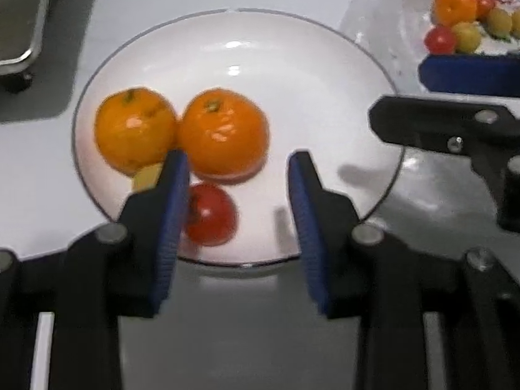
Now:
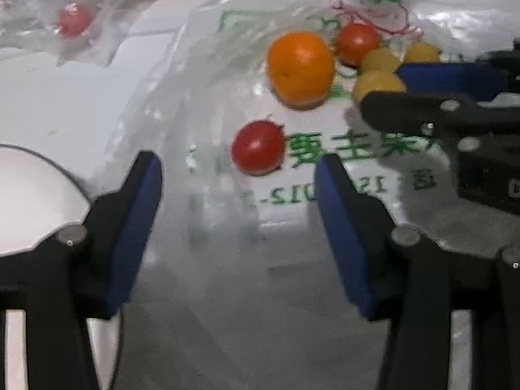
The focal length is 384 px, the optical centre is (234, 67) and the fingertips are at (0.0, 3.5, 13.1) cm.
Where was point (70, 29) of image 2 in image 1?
out of view
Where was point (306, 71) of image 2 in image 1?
[465, 7]
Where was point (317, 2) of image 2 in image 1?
out of view
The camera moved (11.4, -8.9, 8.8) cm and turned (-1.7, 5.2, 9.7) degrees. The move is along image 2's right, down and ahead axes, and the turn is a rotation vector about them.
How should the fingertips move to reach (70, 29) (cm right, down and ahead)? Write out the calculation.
Same point in image 1: out of view, so can't triangulate
Estimated depth ~ 27.3 cm
Right of the camera ~ -12.6 cm
Down from the camera ~ -2.9 cm
From the fingertips = (right, down, depth) - fingertips = (-12.6, -2.9, 27.3) - (0.0, 3.5, 13.1) = (-12.6, -6.4, 14.2) cm
Between the fingers? no
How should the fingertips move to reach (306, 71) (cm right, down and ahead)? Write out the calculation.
Same point in image 1: (465, 7)
Lens distortion: too large to triangulate
Estimated depth ~ 19.7 cm
Right of the camera = (x - centre x) * depth / focal length = (306 - 234) * 19.7 / 384 = 3.7 cm
Down from the camera = (y - centre y) * depth / focal length = (71 - 67) * 19.7 / 384 = 0.2 cm
From the fingertips = (right, down, depth) - fingertips = (3.7, 0.2, 19.7) - (0.0, 3.5, 13.1) = (3.7, -3.3, 6.6) cm
Between the fingers? no
